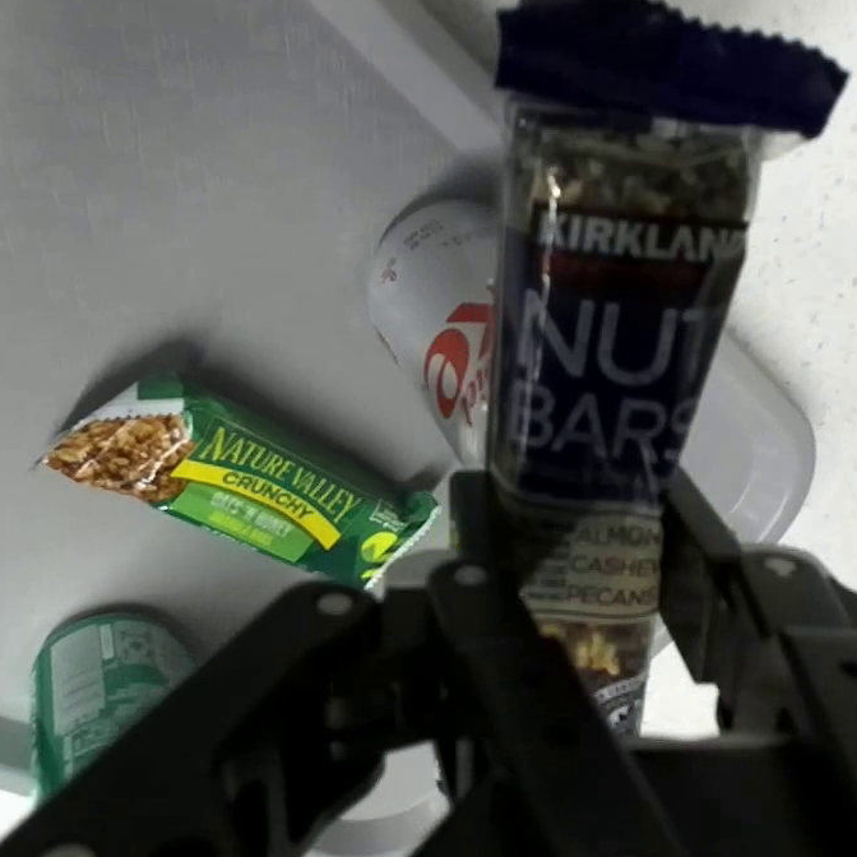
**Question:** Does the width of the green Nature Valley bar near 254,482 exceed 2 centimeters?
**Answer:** yes

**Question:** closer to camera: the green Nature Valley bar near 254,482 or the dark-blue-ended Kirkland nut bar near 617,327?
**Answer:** dark-blue-ended Kirkland nut bar

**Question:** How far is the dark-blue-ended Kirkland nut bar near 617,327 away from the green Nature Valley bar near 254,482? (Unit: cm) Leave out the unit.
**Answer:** 19.4

